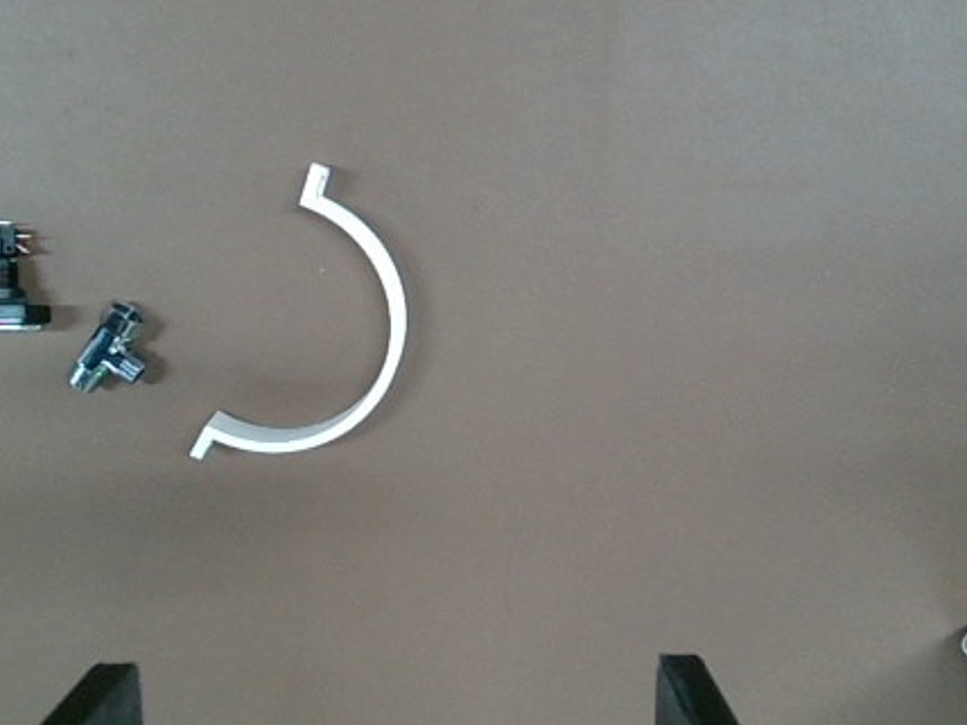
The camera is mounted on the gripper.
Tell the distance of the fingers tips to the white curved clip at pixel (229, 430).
40.1 cm
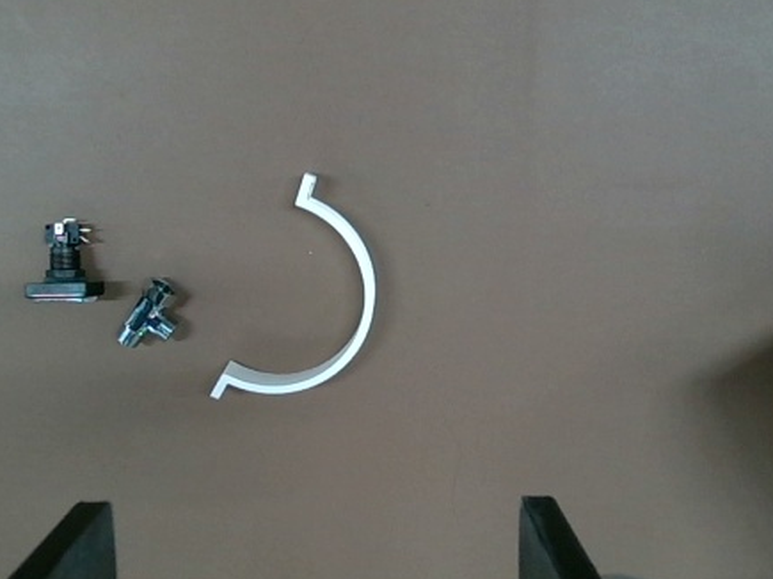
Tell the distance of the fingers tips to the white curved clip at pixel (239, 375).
40.4 cm
